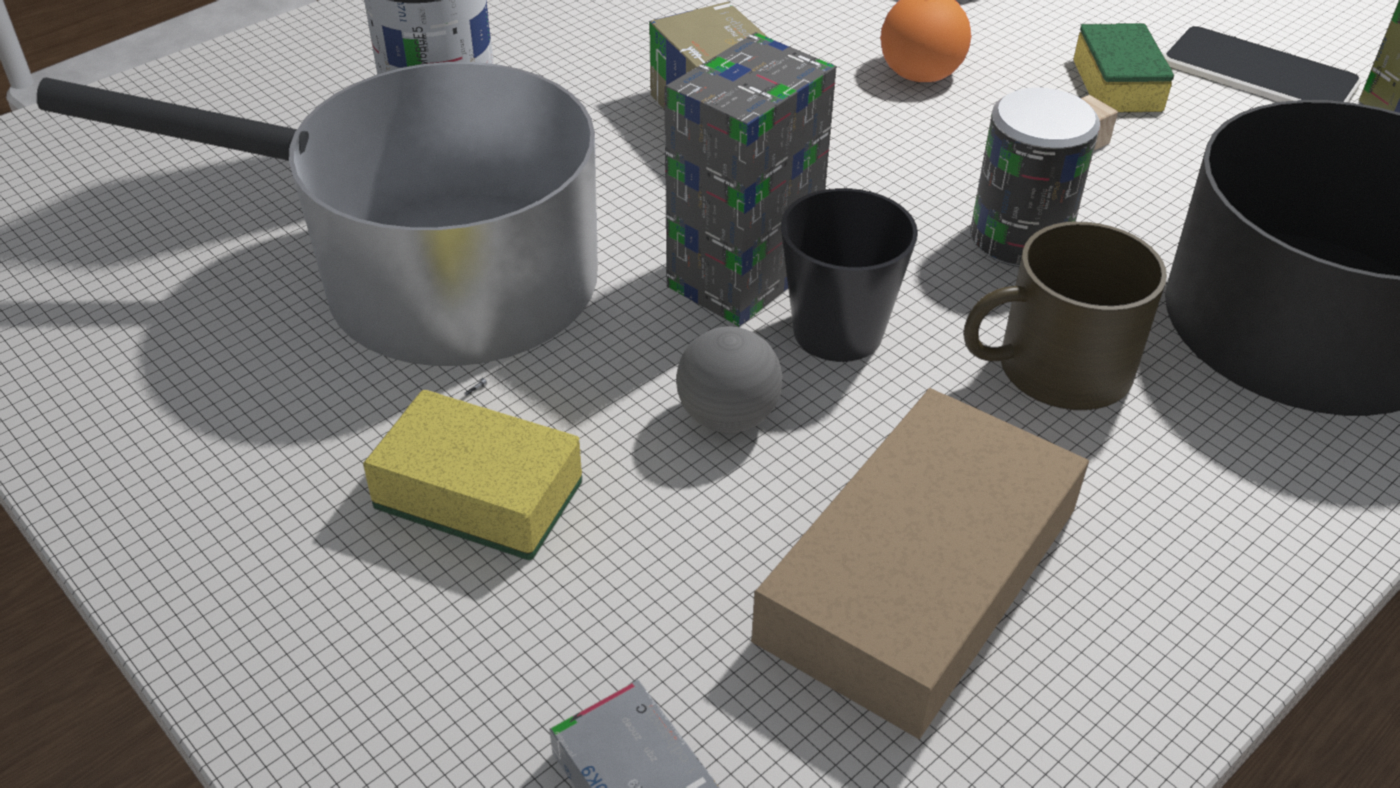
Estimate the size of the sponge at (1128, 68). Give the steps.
Actual size ≈ 7.8 cm
Endpoints: (1077, 68), (1170, 68)
Size in the image = 1170 − 1077 = 93 px
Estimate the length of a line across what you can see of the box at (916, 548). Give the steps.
Actual size ≈ 11.0 cm
Endpoints: (837, 495), (1006, 609)
Size in the image = √((1006 − 837)² + (609 − 495)²) = 204 px
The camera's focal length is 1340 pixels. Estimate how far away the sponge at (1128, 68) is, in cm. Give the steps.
Distance = focal length × actual size ÷ size in the image = 1340 × 7.8 ÷ 93 = 112.4 cm
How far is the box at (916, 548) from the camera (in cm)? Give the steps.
Distance = focal length × actual size ÷ size in the image = 1340 × 11.0 ÷ 204 = 72.3 cm
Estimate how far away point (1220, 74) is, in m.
1.16
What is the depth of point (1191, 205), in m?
0.90
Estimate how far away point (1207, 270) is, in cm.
87.6
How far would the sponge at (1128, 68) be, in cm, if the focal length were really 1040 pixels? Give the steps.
Distance = focal length × actual size ÷ size in the image = 1040 × 7.8 ÷ 93 = 87.2 cm
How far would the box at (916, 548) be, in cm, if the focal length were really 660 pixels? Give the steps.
Distance = focal length × actual size ÷ size in the image = 660 × 11.0 ÷ 204 = 35.6 cm
